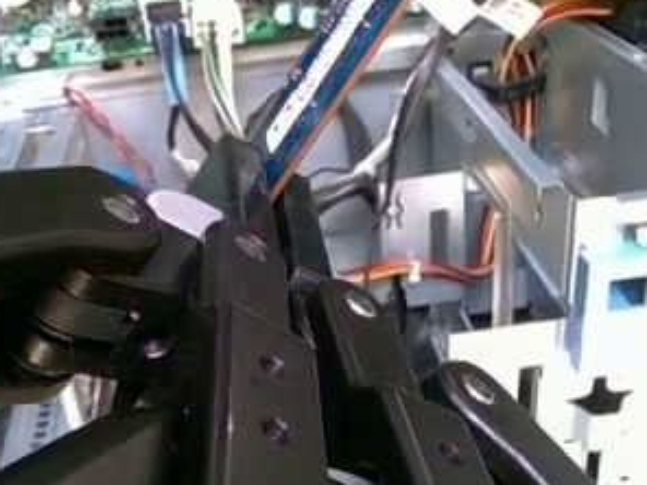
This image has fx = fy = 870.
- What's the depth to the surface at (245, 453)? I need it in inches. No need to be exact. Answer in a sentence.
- The z-distance from the camera to the surface at (245, 453) is 3 inches.
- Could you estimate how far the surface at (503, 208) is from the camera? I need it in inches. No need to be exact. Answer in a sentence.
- The depth at the surface at (503, 208) is 12 inches.
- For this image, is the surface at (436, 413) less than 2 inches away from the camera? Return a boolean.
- false
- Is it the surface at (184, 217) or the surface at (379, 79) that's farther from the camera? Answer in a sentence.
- Out of the surface at (184, 217) and the surface at (379, 79), the one further from the camera is the surface at (379, 79).
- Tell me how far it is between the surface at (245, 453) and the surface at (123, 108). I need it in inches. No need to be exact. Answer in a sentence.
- A straight line from the surface at (245, 453) to the surface at (123, 108) would be 12 inches long.
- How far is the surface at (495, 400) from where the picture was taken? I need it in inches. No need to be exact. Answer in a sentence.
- In camera coordinates, the surface at (495, 400) has a depth of 5 inches.
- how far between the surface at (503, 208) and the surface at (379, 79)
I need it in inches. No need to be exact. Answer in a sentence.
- The distance of the surface at (503, 208) from the surface at (379, 79) is about 4 inches.
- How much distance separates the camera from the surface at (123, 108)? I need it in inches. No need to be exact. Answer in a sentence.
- The distance from the camera to the surface at (123, 108) is 14 inches.
